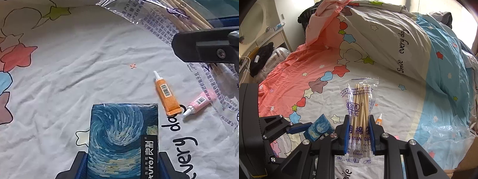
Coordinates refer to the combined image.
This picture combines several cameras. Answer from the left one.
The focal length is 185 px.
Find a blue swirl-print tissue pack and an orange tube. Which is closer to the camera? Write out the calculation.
Blue swirl-print tissue pack: pixel (123, 150), depth ≈ 11.0 cm
Orange tube: pixel (166, 95), depth ≈ 27.0 cm
Depths: 11.0 < 27.0
Answer: blue swirl-print tissue pack
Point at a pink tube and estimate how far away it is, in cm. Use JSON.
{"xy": [199, 104], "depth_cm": 26.5}
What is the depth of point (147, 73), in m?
0.299
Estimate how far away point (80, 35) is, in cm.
34.0
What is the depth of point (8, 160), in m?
0.228
